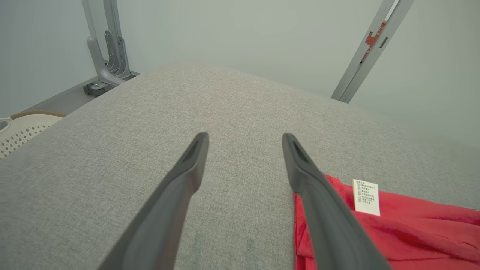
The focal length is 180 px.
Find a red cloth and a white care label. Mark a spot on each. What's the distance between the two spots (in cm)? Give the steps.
Red cloth: at (402, 233), depth ~ 16.8 cm
White care label: at (365, 188), depth ~ 18.1 cm
Difference across the image ~ 5.1 cm
Depth difference = 18.1 - 16.8 = 1.3 cm
Total distance = sqrt(difference across the image**2 + depth difference**2) = sqrt(5.1**2 + 1.3**2) = 5.3 cm
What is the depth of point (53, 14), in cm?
54.9
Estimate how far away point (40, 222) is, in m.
0.150
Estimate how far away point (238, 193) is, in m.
0.196
